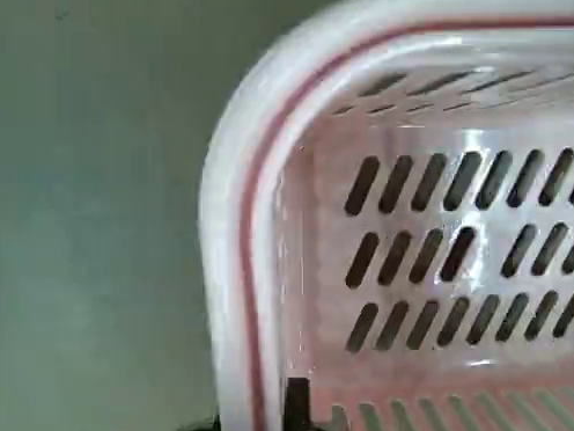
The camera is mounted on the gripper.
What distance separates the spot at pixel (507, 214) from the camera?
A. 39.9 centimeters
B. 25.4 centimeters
B
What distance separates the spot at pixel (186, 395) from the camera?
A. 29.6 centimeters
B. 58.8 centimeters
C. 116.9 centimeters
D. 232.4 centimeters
A
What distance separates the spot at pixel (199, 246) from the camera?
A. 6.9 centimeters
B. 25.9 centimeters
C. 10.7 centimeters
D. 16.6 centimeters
B
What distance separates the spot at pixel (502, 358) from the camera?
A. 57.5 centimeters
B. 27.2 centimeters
B
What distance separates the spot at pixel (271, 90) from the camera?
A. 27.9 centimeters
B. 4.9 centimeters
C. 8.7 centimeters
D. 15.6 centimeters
C
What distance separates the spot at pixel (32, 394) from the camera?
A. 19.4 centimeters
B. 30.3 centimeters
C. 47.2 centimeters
B
